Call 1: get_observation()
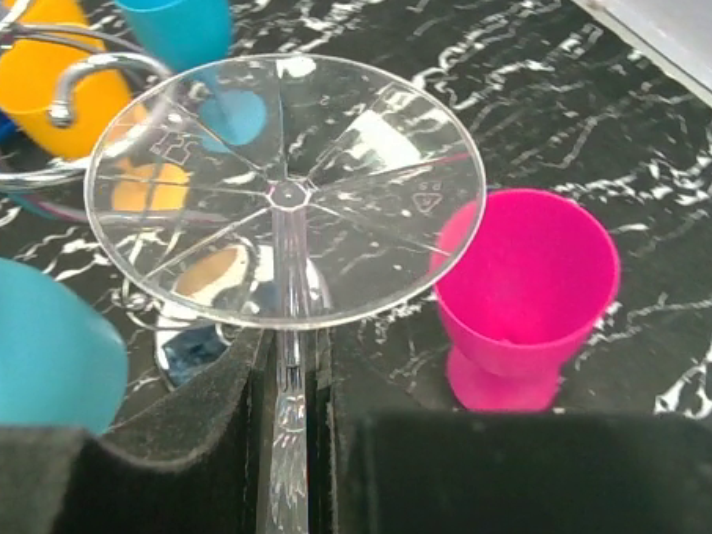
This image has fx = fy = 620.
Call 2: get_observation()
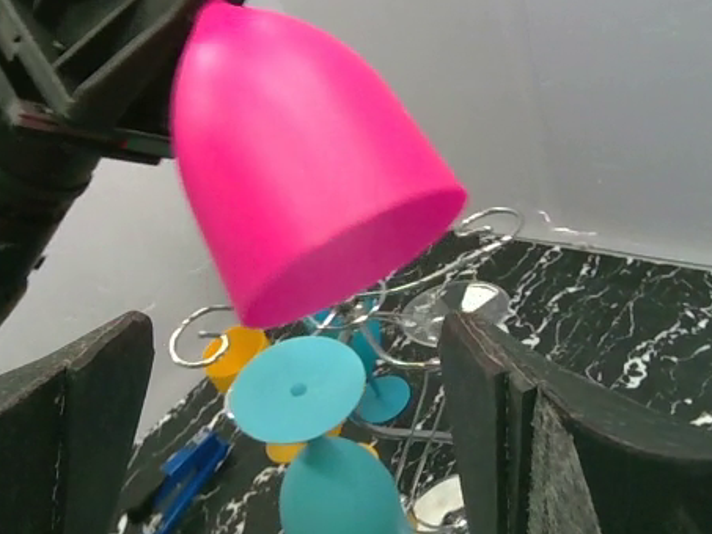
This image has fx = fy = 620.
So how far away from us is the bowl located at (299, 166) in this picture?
Its depth is about 17.1 centimetres.

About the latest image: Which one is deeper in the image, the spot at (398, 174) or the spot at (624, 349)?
The spot at (624, 349) is the more distant one.

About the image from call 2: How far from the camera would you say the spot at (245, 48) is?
Roughly 18.8 centimetres.

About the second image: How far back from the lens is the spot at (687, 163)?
Somewhere near 72.3 centimetres.

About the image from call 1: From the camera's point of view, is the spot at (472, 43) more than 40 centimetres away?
yes

